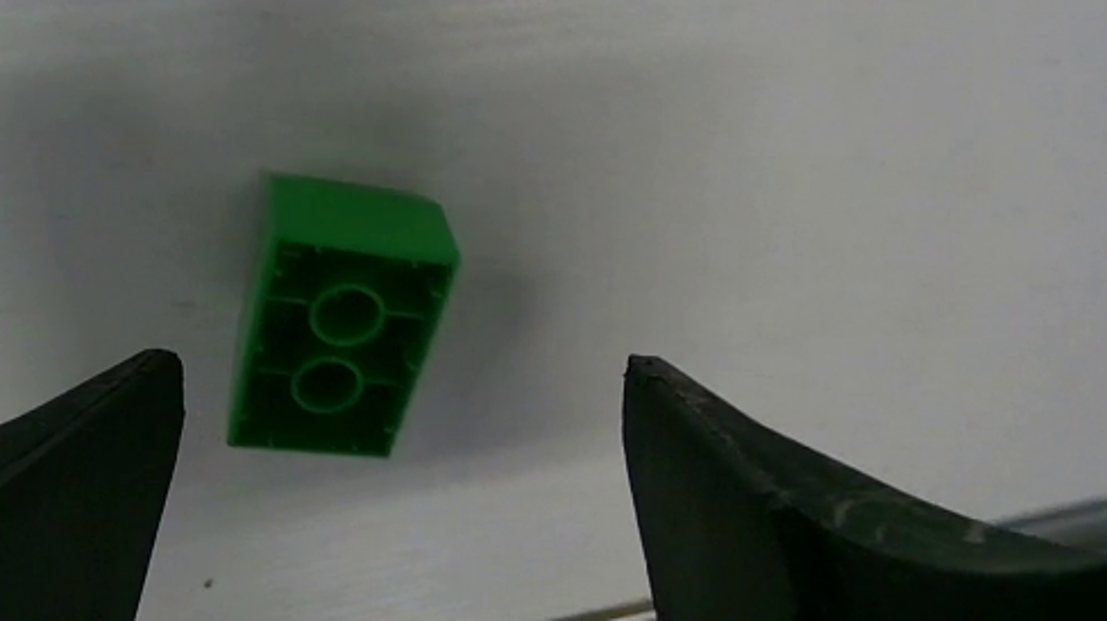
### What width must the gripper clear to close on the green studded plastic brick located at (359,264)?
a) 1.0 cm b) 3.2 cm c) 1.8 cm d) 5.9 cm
b) 3.2 cm

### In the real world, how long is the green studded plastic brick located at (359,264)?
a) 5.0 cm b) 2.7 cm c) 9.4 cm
a) 5.0 cm

